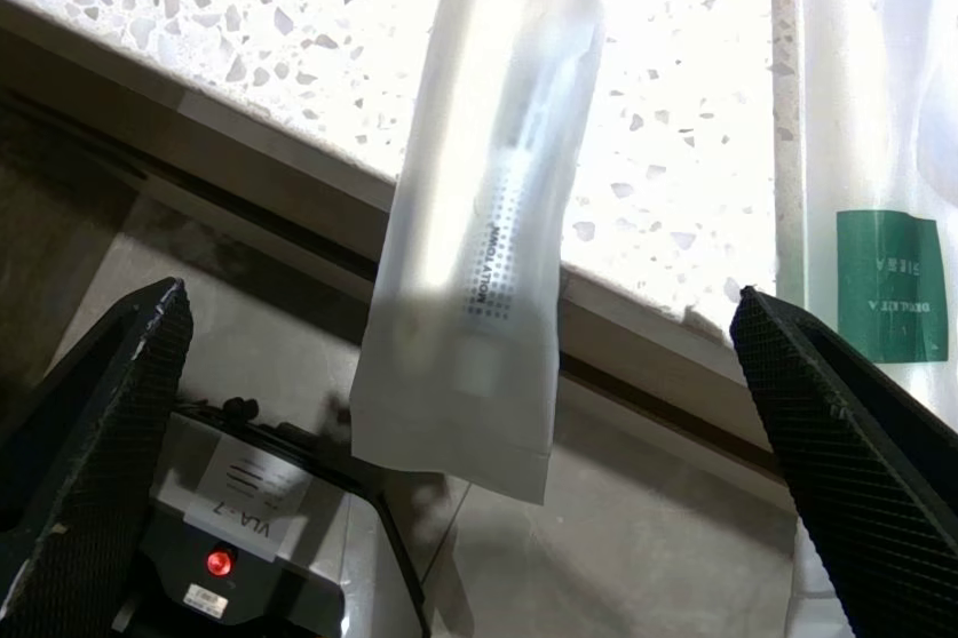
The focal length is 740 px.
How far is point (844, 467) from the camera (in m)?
0.09
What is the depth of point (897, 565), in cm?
7.8
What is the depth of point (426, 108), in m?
0.15
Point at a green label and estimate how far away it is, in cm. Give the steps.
Location: (891, 260)
Edge pixels: (891, 211), (893, 362)
Span in the image = √((893 - 891)² + (362 - 211)²) = 151 px
True span ≈ 2.9 cm
Distance from the camera = focal length × true span / span in the image = 740 × 2.9 / 151 = 14.2 cm
